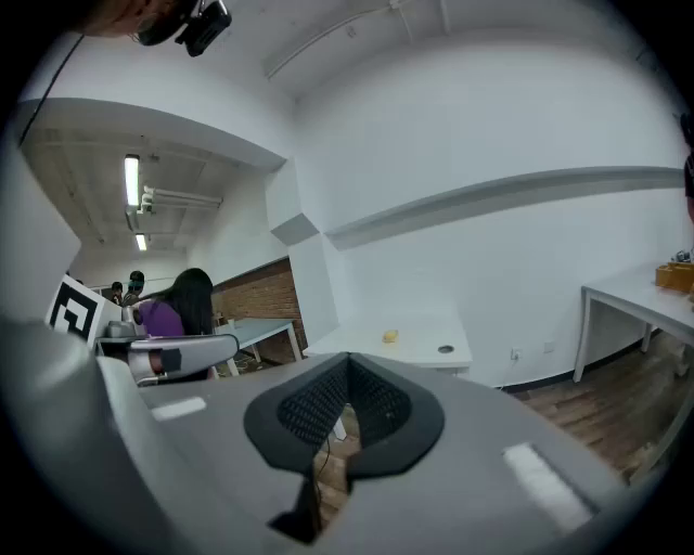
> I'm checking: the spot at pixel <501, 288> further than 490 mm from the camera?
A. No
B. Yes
B.
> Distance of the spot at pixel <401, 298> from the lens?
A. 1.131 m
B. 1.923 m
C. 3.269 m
A.
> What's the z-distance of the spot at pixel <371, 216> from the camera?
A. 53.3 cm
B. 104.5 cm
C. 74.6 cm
B.
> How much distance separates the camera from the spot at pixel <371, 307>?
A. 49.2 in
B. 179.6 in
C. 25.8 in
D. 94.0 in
A.
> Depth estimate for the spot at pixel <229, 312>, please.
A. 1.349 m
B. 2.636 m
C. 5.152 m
B.
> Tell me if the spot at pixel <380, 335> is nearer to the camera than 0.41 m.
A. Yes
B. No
B.
